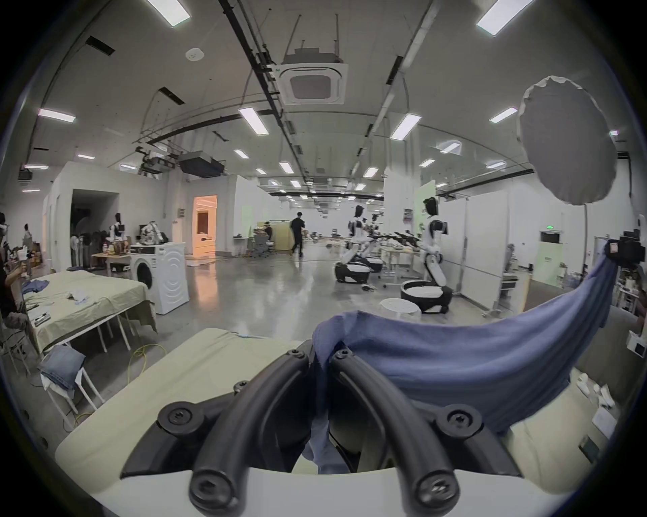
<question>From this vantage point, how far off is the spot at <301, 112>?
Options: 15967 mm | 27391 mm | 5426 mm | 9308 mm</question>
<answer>5426 mm</answer>
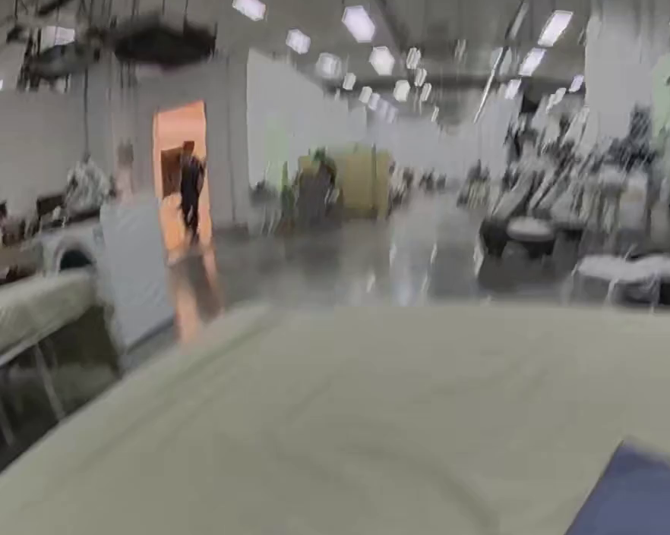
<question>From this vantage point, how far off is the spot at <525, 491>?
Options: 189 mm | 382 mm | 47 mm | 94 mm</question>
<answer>382 mm</answer>
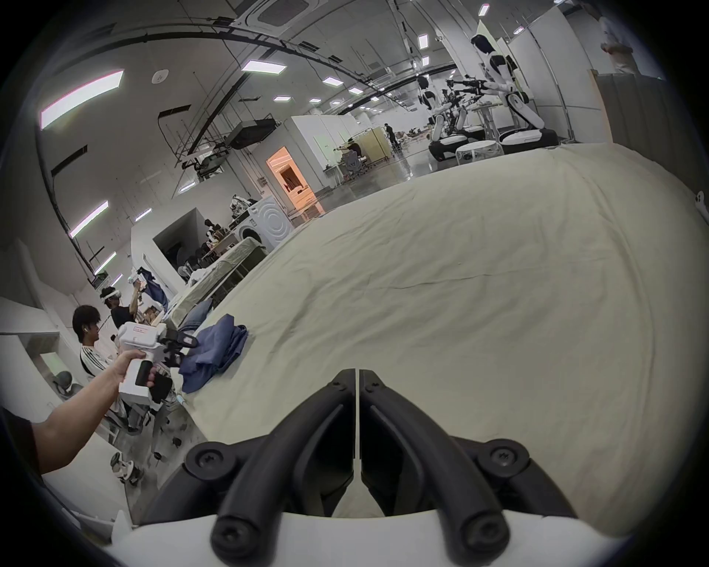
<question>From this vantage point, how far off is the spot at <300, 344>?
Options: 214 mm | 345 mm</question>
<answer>345 mm</answer>
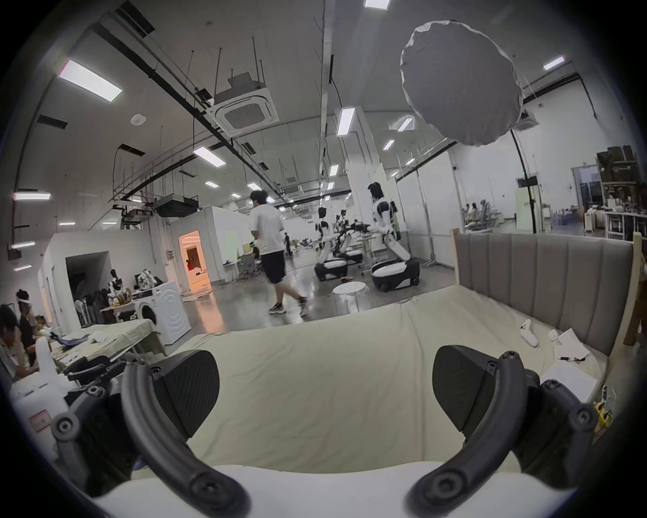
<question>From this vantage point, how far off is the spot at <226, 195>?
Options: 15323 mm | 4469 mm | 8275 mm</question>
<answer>8275 mm</answer>
